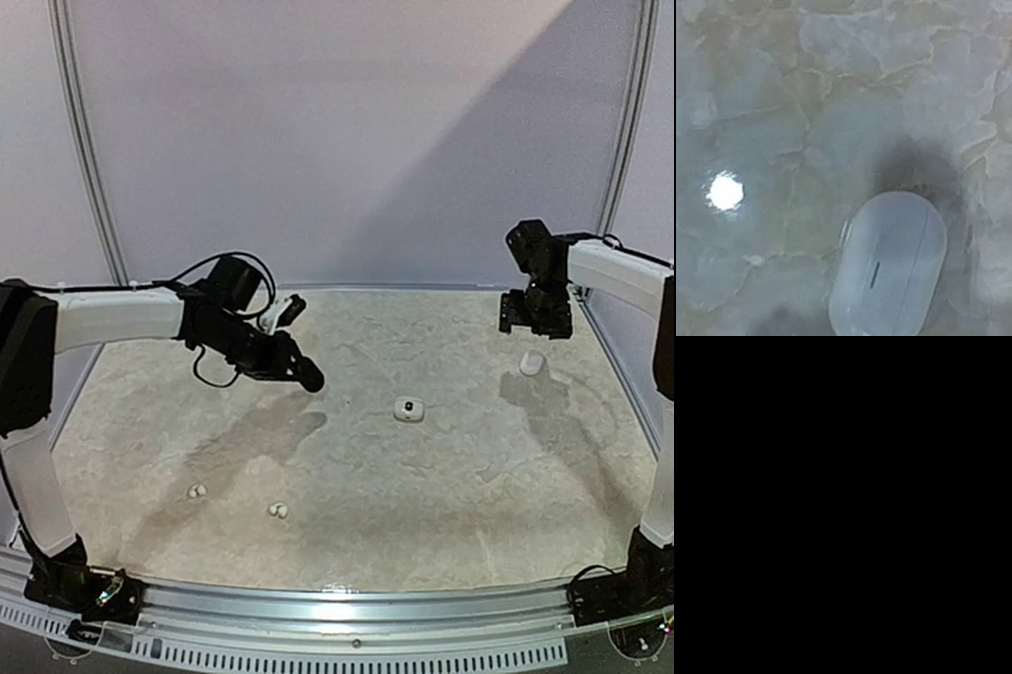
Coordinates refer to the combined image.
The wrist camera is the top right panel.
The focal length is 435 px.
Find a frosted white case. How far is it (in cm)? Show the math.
Pixel: (887, 271)
Opposite edges: (840, 262), (936, 284)
Span in the image = √((936 − 840)² + (284 − 262)²) = 98 px
Physical span ≈ 3.9 cm
Depth = focal length × physical span ÷ span in the image = 435 × 3.9 ÷ 98 = 17.3 cm
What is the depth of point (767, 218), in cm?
18.2
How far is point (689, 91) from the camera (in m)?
0.180
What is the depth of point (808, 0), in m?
0.184
